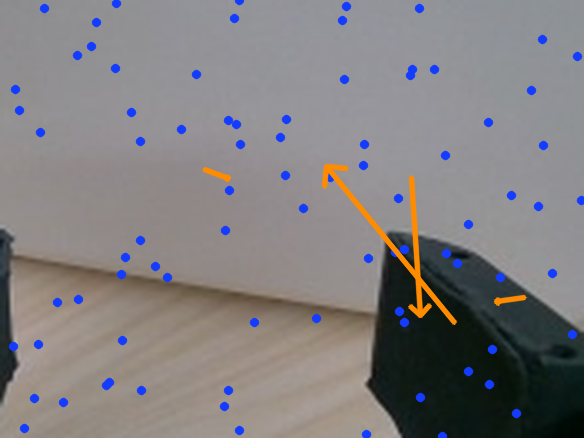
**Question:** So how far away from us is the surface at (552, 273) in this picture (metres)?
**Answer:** ~0.205 m.

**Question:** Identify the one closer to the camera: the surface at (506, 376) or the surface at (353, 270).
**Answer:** The surface at (506, 376).

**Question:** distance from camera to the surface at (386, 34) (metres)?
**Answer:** ~0.138 m.

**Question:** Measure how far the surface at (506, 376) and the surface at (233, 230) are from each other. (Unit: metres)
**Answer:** ~0.122 m.

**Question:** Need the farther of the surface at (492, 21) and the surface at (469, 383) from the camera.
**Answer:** The surface at (492, 21).

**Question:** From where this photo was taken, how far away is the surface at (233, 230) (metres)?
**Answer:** ~0.195 m.

